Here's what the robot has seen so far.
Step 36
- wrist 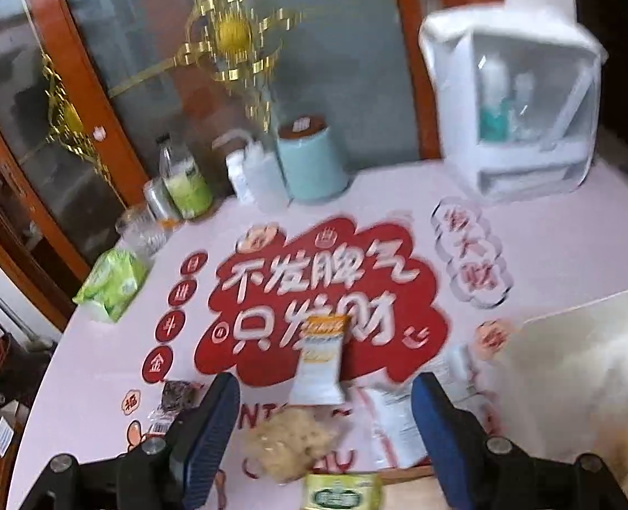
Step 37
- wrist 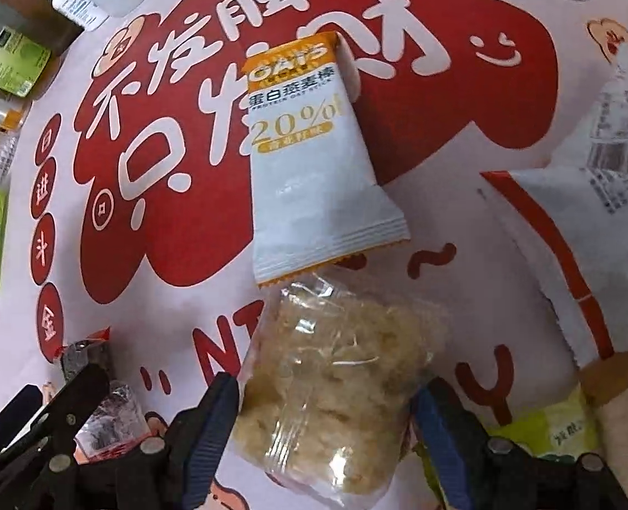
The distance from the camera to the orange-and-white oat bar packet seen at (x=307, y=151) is 11.9 centimetres.
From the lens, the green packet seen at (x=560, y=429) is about 8.2 centimetres away.
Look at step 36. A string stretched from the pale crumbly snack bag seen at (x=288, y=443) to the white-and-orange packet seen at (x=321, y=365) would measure 8.5 centimetres.
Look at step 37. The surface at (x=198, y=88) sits 18.4 centimetres from the camera.
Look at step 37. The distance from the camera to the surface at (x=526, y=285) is 11.0 centimetres.
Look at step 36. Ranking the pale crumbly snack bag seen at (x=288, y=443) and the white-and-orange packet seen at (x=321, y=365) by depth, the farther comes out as the white-and-orange packet.
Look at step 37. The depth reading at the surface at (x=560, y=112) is 11.4 centimetres.
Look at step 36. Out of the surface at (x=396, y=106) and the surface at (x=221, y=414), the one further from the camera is the surface at (x=396, y=106).
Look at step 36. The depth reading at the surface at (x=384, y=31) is 49.6 centimetres.
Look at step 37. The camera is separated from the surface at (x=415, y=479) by 10.9 centimetres.
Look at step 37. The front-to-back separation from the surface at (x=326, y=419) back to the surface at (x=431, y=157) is 3.1 centimetres.
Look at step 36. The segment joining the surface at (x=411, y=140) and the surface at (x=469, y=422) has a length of 64.3 centimetres.
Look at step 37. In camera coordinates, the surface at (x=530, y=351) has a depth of 10.5 centimetres.
